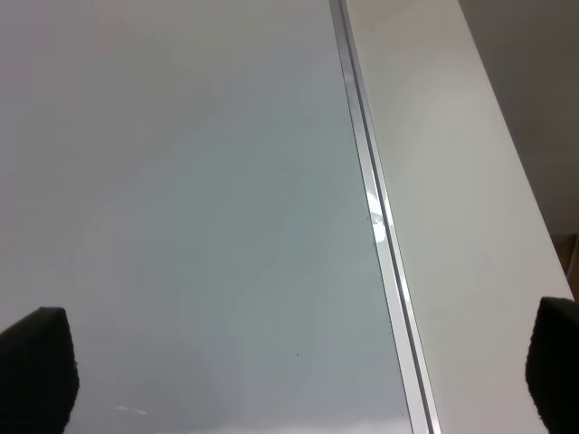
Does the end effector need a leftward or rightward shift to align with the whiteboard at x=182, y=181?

left

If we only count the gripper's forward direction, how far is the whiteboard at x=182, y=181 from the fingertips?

37.4 centimetres

